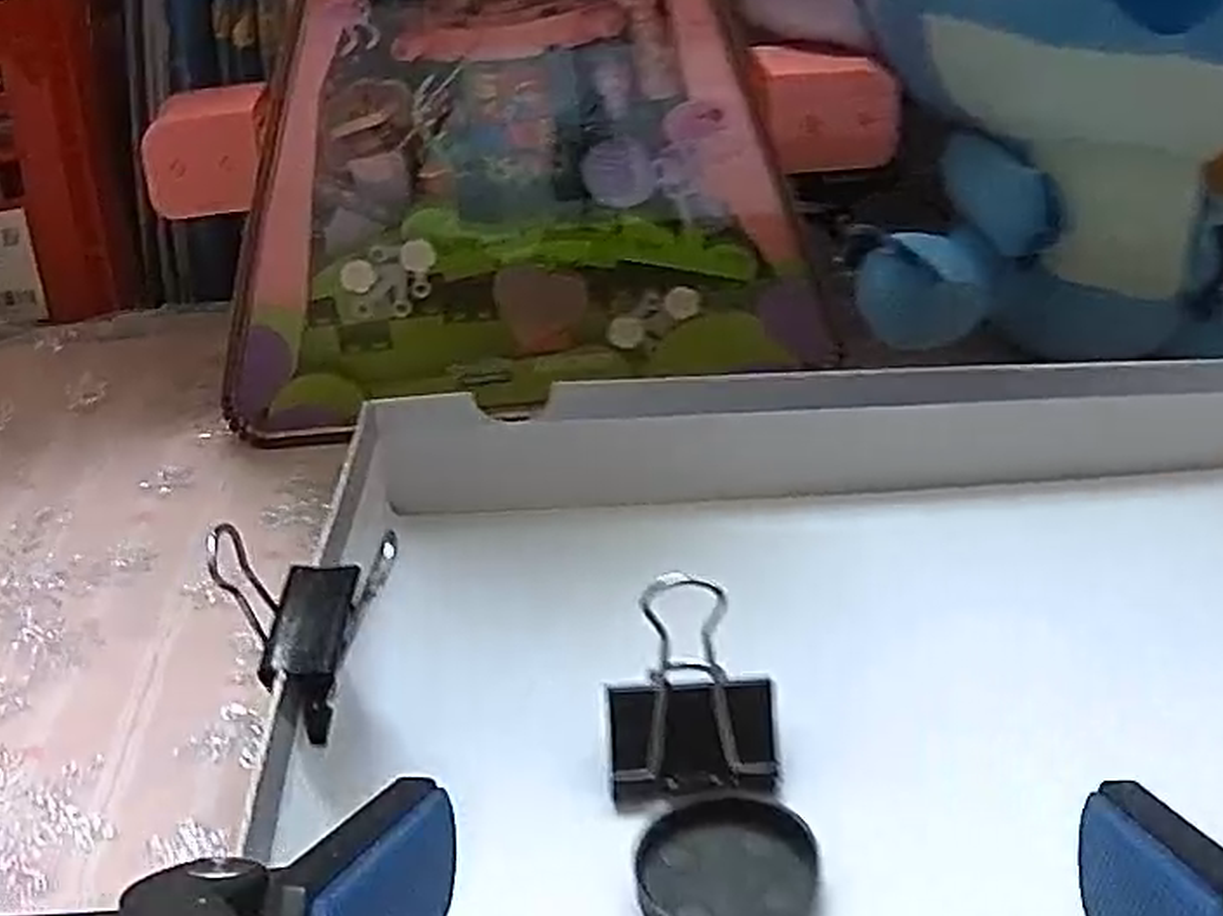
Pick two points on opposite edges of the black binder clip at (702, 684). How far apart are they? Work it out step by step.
Actual size ≈ 3.2 cm
Endpoints: (606, 691), (767, 681)
Size in the image = sqrt((767 - 606)^2 + (691 - 681)^2) = 161 px
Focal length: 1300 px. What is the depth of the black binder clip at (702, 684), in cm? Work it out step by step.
Distance from the camera = focal length * actual size / size in the image = 1300 * 3.2 / 161 = 25.8 cm
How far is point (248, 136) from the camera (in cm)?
36.3
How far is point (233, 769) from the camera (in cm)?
24.9
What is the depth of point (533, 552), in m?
0.32
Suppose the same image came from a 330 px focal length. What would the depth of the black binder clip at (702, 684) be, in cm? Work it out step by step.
Distance from the camera = focal length * actual size / size in the image = 330 * 3.2 / 161 = 6.6 cm
